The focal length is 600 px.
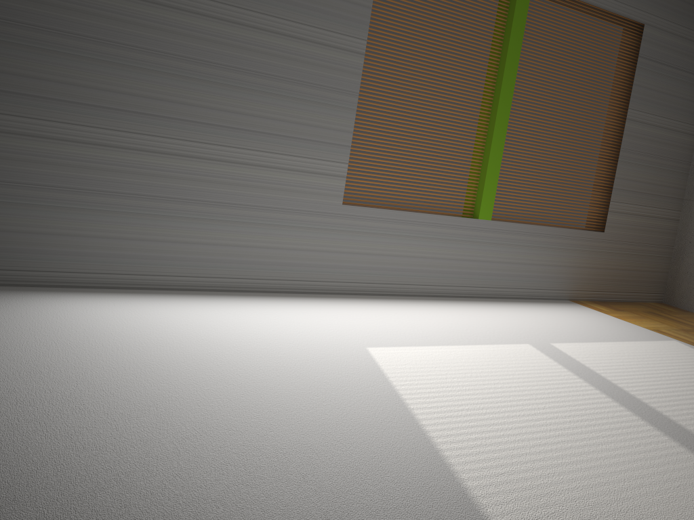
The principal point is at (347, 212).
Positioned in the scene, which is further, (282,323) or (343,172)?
(343,172)

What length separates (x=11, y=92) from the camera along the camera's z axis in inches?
128

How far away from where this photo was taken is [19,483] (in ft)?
5.40

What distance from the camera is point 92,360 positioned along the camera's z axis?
2.55 meters

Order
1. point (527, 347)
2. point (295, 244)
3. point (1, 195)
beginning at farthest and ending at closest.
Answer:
point (295, 244) > point (527, 347) > point (1, 195)

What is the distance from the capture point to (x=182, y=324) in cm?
320

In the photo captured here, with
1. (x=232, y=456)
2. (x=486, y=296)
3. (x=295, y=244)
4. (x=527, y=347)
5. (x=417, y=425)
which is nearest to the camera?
(x=232, y=456)

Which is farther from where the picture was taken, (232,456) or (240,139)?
(240,139)

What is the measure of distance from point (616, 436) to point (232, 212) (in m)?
2.54

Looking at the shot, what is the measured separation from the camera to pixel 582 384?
3205 millimetres

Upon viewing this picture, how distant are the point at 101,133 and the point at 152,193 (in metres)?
0.46

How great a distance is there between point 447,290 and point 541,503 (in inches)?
116

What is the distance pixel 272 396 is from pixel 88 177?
6.10 ft

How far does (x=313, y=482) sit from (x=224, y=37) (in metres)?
2.77

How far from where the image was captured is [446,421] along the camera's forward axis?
8.13 feet

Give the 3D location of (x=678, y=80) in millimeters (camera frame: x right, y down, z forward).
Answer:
(3193, -1273, 5778)

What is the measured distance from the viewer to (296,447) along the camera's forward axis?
2072mm

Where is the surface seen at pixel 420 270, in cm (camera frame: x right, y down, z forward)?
(58, 46, 472)

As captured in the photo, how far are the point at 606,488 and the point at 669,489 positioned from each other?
265mm

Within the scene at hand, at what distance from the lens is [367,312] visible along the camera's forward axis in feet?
13.2

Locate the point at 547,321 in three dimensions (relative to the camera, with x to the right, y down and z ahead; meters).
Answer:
(1.52, 0.84, 4.55)

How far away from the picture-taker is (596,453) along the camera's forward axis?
2.39 metres
